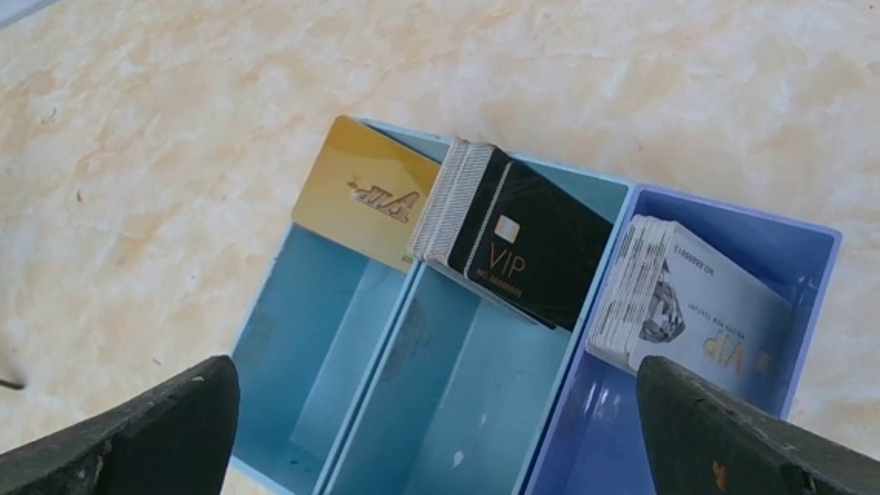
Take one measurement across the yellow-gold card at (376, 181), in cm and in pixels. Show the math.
Actual size ≈ 5.3 cm
Edges: (347, 245), (395, 141)
Size in pixels = √((395 − 347)² + (245 − 141)²) = 115 px
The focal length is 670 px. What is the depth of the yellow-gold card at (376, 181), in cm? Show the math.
Distance = focal length × actual size ÷ size in pixels = 670 × 5.3 ÷ 115 = 30.9 cm
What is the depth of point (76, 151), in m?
0.49
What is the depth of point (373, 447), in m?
0.29
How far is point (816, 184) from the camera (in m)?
0.31
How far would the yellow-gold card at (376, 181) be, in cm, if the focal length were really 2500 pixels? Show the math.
Distance = focal length × actual size ÷ size in pixels = 2500 × 5.3 ÷ 115 = 115.2 cm
